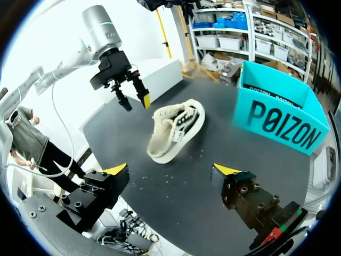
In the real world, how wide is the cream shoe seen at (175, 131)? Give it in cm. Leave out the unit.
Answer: 13.4
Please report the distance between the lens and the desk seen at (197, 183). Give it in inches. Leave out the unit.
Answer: 10.5
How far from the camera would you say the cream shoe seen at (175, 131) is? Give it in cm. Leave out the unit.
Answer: 32.1
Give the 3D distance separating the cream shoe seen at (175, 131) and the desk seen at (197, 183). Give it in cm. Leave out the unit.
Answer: 16.1
